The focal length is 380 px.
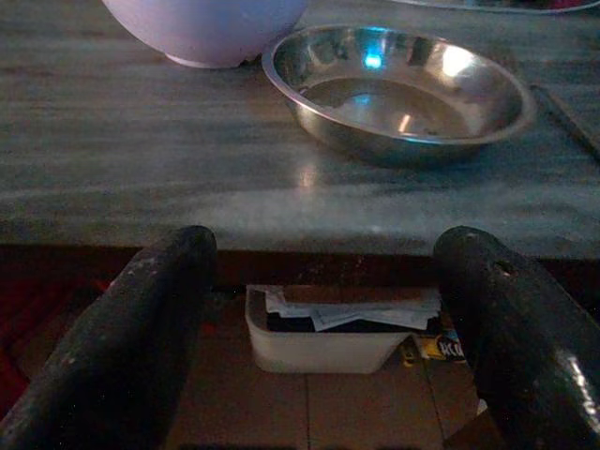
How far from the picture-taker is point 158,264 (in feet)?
0.239

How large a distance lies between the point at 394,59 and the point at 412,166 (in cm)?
10.5

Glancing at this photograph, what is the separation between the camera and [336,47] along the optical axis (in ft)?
0.836

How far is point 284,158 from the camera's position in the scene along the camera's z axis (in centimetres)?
18.8

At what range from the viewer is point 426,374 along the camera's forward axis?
85.4 cm

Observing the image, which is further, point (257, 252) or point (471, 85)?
point (471, 85)

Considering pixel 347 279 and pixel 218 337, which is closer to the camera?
pixel 347 279

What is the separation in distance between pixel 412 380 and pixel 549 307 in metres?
0.867

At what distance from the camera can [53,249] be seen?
14.6cm

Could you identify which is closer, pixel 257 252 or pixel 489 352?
pixel 489 352

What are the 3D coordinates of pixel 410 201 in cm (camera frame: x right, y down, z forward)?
(4.9, -1.1, 17.4)

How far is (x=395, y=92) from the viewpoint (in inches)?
9.59

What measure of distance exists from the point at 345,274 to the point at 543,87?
0.220 meters

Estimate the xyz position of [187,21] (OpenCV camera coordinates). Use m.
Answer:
(-0.068, -0.119, 0.219)

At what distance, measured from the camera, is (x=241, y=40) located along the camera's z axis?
0.760ft

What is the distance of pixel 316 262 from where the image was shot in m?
0.156

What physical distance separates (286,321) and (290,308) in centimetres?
3.9
